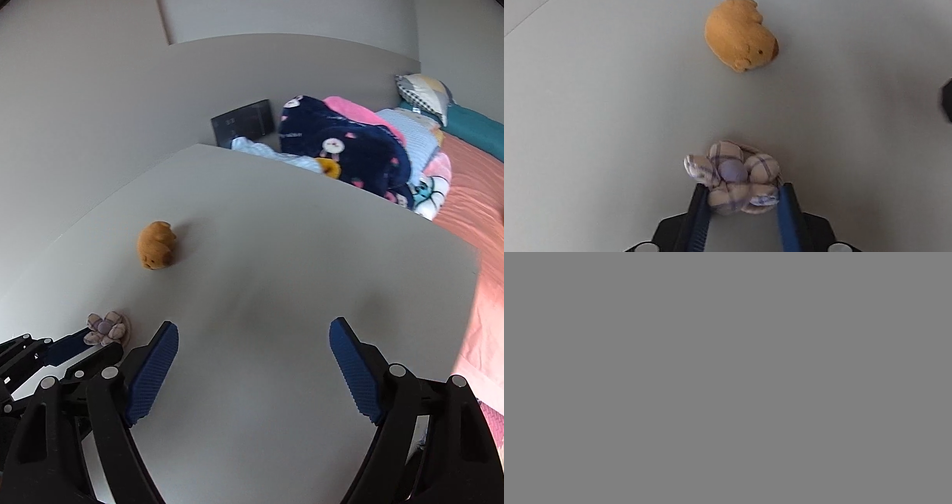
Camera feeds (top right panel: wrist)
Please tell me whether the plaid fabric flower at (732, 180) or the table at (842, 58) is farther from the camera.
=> the table
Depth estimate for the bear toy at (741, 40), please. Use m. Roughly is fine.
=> about 0.16 metres
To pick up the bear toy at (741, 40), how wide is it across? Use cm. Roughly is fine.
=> about 3 centimetres
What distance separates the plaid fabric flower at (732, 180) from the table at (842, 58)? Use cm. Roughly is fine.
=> about 11 centimetres
